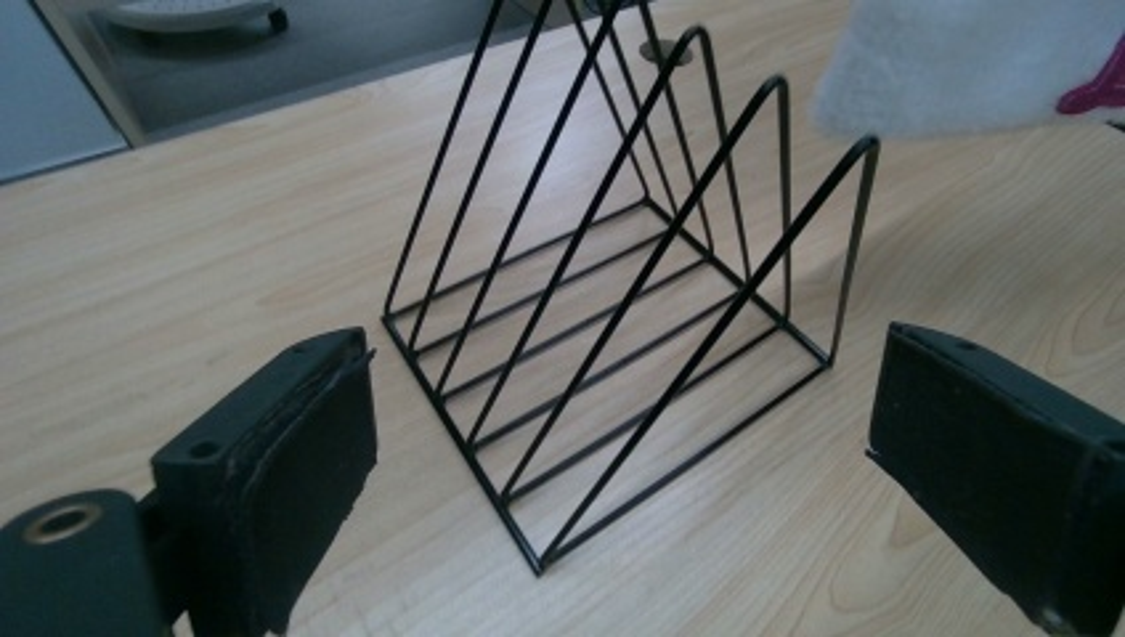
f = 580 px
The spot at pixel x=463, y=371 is zero inches above the table.
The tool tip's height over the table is six inches.
